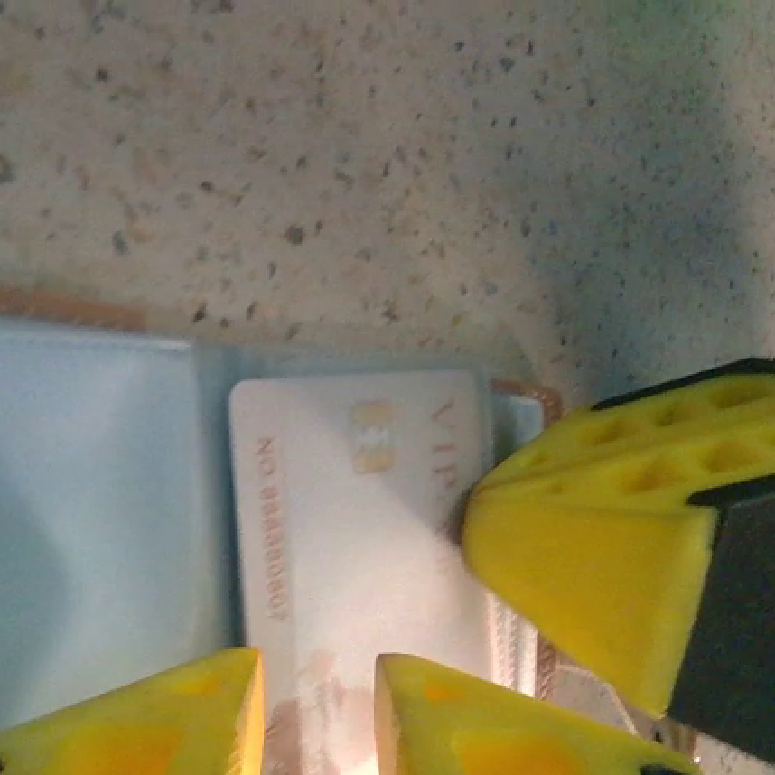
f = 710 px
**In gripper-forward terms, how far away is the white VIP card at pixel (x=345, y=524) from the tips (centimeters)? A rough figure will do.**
3

